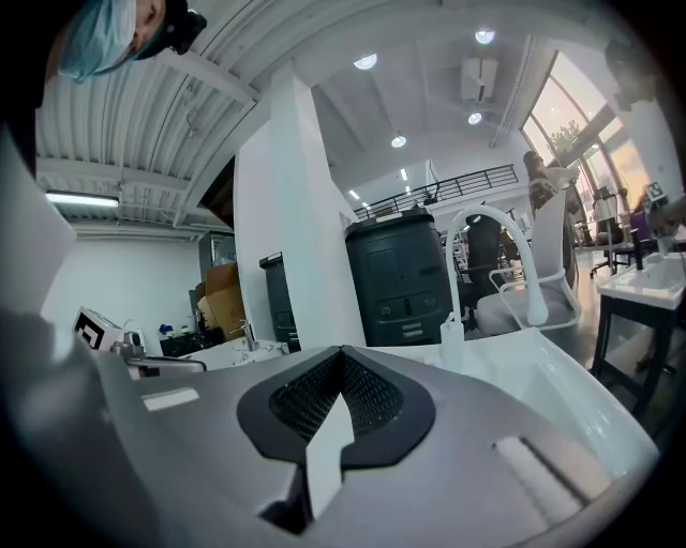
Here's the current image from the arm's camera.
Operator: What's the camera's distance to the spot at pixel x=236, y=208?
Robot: ~132 centimeters
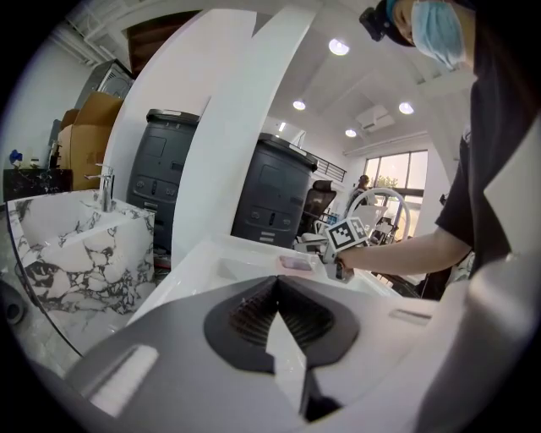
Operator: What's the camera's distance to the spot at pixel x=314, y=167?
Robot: ~86 centimeters
